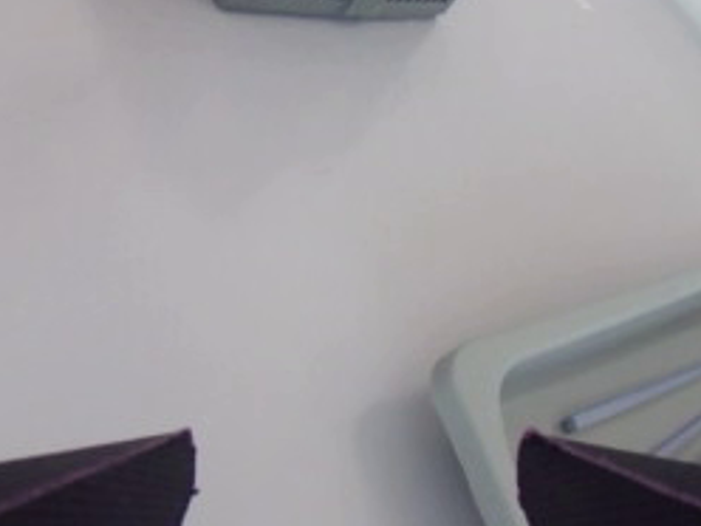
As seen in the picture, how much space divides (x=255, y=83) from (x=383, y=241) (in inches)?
3.33

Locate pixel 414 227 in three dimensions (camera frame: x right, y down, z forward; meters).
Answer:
(0.025, -0.014, 0.253)

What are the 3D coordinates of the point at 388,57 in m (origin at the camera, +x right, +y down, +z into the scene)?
(0.019, -0.102, 0.308)

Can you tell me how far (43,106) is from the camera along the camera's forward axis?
0.204 metres

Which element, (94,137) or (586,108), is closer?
(94,137)

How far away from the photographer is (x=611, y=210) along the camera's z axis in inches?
13.08

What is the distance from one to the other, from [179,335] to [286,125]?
104mm

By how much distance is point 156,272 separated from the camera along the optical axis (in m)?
0.192

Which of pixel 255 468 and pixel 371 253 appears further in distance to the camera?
pixel 371 253

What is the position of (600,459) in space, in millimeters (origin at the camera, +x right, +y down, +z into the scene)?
(34, 27, 80)

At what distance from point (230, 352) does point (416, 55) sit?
7.92 inches

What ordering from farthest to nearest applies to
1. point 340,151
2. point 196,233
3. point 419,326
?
point 340,151, point 419,326, point 196,233

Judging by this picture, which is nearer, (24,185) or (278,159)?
(24,185)

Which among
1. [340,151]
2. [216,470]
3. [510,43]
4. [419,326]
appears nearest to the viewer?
[216,470]

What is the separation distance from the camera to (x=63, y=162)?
196 millimetres

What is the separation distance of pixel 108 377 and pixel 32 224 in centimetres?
5.4

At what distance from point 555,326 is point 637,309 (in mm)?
44

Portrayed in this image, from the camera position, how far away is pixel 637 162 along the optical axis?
0.379 metres

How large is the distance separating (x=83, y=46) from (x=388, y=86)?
0.140 m

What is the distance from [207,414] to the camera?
17.6 cm

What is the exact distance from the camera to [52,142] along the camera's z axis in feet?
0.649

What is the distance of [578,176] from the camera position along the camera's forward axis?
333 mm

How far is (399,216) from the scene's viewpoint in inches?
9.94
